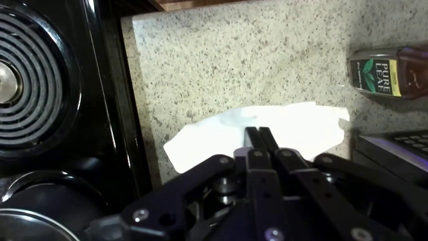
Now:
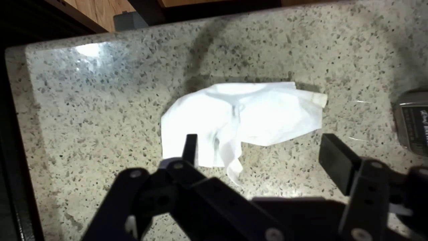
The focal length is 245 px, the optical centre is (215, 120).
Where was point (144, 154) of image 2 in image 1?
[198, 84]
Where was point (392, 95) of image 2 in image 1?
[347, 53]
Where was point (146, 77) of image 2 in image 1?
[201, 38]
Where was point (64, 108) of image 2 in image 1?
[153, 55]
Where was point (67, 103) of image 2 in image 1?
[155, 52]
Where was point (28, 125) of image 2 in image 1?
[133, 64]
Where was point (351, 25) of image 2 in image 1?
[326, 8]
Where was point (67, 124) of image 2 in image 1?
[155, 65]
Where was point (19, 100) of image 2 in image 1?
[128, 49]
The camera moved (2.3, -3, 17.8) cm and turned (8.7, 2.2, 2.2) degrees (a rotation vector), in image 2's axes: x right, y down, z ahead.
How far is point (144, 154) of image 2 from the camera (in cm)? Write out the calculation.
Same point in image 1: (198, 84)
Lens distortion: small
With the camera's turn undone = (198, 84) rotated by (-8.7, -2.2, -2.2) degrees = (188, 122)
Parallax in x = 188 − 144 = 44 px
Pixels from centre = 188 − 215 = -27 px
Depth = (focal length × move right − pixels from centre × move ahead) / parallax = (245 × 2.3 − (-27) × 17.8) / 44 = (563.5 − (-480.6)) / 44 = 1044.1 / 44 = 23.7 cm
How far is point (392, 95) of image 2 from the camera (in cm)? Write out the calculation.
Same point in image 1: (347, 53)
Lens distortion: small
With the camera's turn undone = (347, 53) rotated by (-8.7, -2.2, -2.2) degrees = (330, 88)
Parallax in x = 330 − 392 = -62 px
Pixels from centre = 330 − 215 = 115 px
Depth = (focal length × move right − pixels from centre × move ahead) / parallax = (245 × 2.3 − 115 × 17.8) / (-62) = (563.5 − 2047) / (-62) = -1483.5 / (-62) = 23.9 cm
